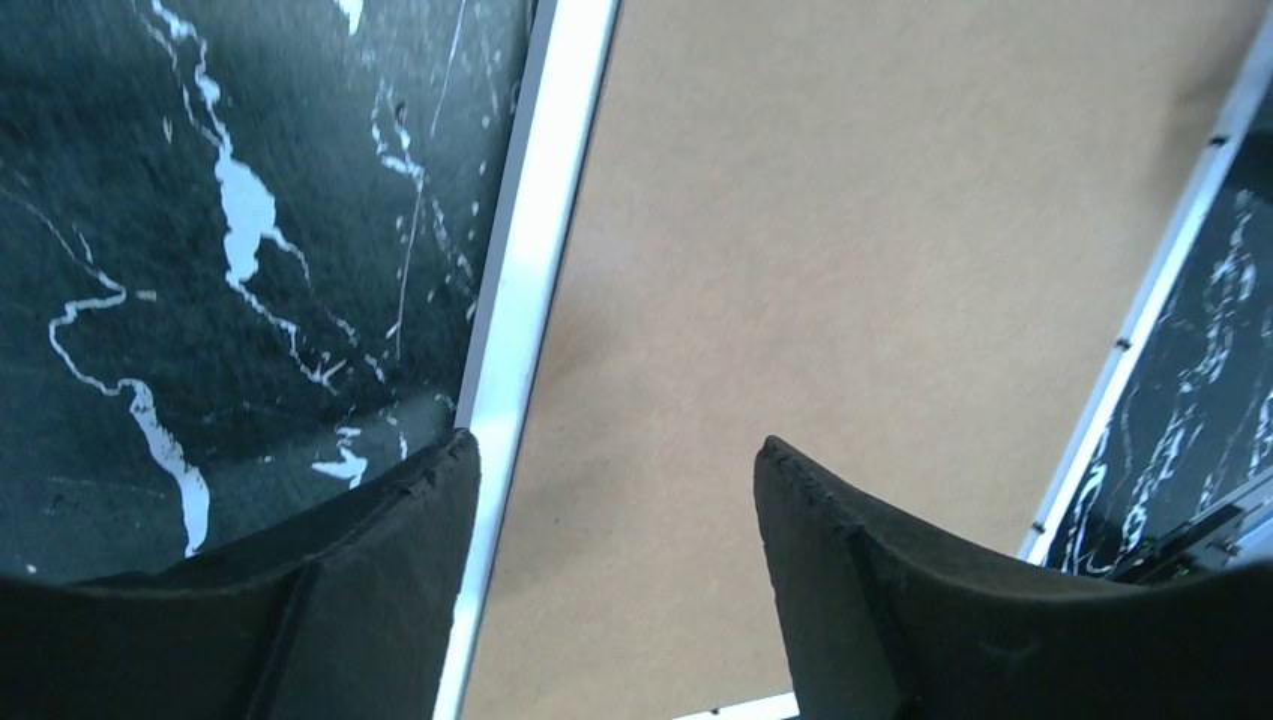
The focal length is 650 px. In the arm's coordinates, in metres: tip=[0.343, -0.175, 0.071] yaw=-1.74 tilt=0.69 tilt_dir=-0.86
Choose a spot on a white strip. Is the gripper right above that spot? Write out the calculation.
White strip: at (541, 123)
Where the gripper would land: (550, 384)
Error right in the picture ≈ -0.001 m
Error up in the picture ≈ 0.069 m
Picture right, in the arm's axes = (cos(yaw), sin(yaw)) = (cos(-1.74), sin(-1.74)) = (-0.168, -0.986)
Picture up, in the arm's axes = (-sin(yaw), cos(yaw)) = (0.986, -0.168)
Move = error right * picture right + error up * picture up = -0.001 * (-0.168, -0.986) + 0.069 * (0.986, -0.168) = (0.068, -0.011) m
Target = tip + move = (0.343, -0.175) + (0.068, -0.011) = (0.411, -0.186) m
Distance to move = sqrt(0.068^2 + (-0.011)^2) = 0.069 m
Lined up (within 0.02 m)? 0.069 >= 0.02, so no
